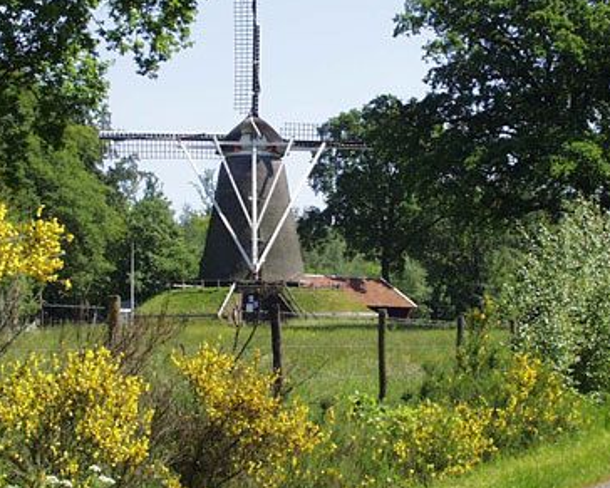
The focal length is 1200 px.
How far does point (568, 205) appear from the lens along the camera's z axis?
1073 inches

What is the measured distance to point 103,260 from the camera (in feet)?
230

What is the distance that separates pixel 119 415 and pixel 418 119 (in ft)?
102

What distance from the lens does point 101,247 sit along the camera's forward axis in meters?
69.0

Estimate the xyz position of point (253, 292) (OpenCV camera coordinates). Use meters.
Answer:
(-2.42, 2.30, 57.39)

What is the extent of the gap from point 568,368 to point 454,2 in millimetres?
20966

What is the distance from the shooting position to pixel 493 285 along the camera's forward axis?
72.1 meters

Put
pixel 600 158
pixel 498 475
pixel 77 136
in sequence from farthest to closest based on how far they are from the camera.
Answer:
1. pixel 77 136
2. pixel 600 158
3. pixel 498 475

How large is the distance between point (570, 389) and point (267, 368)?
22.6ft

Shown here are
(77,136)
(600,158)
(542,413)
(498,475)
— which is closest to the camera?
(498,475)

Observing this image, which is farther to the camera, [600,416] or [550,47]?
[550,47]

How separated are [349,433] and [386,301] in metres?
63.7

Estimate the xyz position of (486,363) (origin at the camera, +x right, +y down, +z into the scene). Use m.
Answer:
(2.86, 1.87, 18.94)

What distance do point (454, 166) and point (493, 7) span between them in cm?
531

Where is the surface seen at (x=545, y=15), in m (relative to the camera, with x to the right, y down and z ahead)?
(7.41, -7.02, 36.73)

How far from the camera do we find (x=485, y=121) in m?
40.1

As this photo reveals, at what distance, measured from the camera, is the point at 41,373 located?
33.9ft

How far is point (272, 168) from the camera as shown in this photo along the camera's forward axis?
61060mm

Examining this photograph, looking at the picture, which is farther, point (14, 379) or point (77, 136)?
point (77, 136)

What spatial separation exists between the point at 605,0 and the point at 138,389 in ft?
102

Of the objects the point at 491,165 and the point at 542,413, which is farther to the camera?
the point at 491,165

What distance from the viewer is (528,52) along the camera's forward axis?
38.8 m

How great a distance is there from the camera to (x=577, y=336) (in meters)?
21.8
